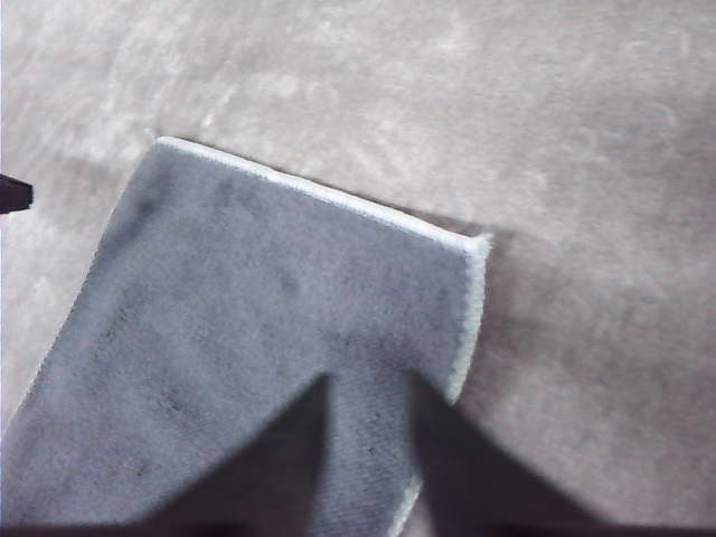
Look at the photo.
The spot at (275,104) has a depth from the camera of 10.2 inches.
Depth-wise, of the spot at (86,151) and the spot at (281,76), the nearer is the spot at (281,76).
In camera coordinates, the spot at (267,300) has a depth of 8.8 inches.
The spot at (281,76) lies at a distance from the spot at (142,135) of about 4.1 inches.
